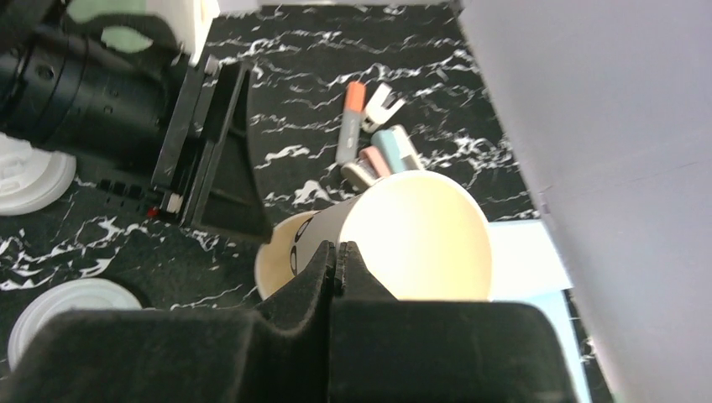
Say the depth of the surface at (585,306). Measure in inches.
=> approx. 22 in
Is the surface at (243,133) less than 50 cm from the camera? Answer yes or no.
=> yes
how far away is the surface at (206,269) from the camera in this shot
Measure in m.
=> approx. 0.36 m
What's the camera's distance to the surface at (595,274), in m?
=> approx. 0.53 m
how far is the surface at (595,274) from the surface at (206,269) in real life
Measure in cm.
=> approx. 53 cm
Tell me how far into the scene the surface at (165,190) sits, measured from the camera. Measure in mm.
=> approx. 187 mm
